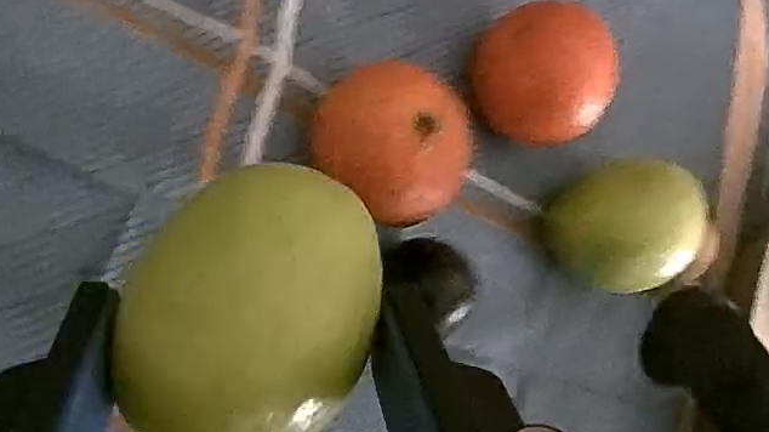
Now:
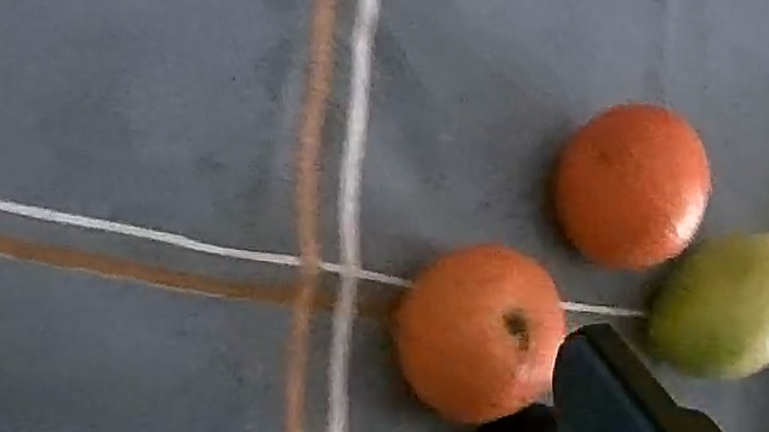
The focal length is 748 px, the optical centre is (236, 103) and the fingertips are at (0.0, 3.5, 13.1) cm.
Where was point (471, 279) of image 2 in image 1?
[388, 78]
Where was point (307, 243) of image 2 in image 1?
[248, 26]
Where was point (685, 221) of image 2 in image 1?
[588, 110]
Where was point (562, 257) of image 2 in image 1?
[470, 121]
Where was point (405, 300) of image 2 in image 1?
[323, 103]
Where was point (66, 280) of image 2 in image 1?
out of view
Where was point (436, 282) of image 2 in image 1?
[354, 83]
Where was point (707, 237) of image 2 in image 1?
[610, 155]
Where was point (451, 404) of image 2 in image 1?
[353, 187]
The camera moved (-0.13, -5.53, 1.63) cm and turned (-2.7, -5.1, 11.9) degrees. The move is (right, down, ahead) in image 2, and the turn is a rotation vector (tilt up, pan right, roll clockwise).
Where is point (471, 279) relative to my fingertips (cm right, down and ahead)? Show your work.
Match in image 1: (388, 78)
Lens distortion: large, but it mostly cancels out here
Without the rotation = (388, 78) rotated by (2.7, 5.1, -11.9) degrees = (447, 3)
Parallax in y = 3 - 279 = -276 px
Pixels from centre = 3 - 103 = -100 px
Depth = (focal length * move down - pixels from centre * move ahead) / parallax = (748 * (-5.53) - (-100) * 1.63) / (-276) = (-4136.44 - (-163)) / (-276) = -3973.44 / (-276) = 14.4 cm
Right of the camera ≈ 4.8 cm
Down from the camera ≈ 3.6 cm
Offset = (right, down, depth) - fingertips = (4.8, 3.6, 14.4) - (0.0, 3.5, 13.1) = (4.8, 0.1, 1.3) cm
Is that point where the fingertips would close? maybe
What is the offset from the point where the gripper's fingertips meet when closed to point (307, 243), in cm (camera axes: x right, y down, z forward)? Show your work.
Match in image 1: (248, 26)
Lens distortion: small
Without the rotation = (248, 26) rotated by (2.7, 5.1, -11.9) degrees = (295, -18)
Parallax in y = -18 - 243 = -261 px
Pixels from centre = -18 - 103 = -121 px
Depth = (focal length * move down - pixels from centre * move ahead) / parallax = (748 * (-5.53) - (-121) * 1.63) / (-261) = (-4136.44 - (-197.23)) / (-261) = -3939.21 / (-261) = 15.1 cm
Right of the camera = (x - centre x) * depth / focal length = (307 - 236) * 15.1 / 748 = 1.4 cm
Down from the camera = (y - centre y) * depth / focal length = (243 - 103) * 15.1 / 748 = 2.8 cm
Offset = (right, down, depth) - fingertips = (1.4, 2.8, 15.1) - (0.0, 3.5, 13.1) = (1.4, -0.7, 2.0) cm
Is that point where the fingertips would close? no
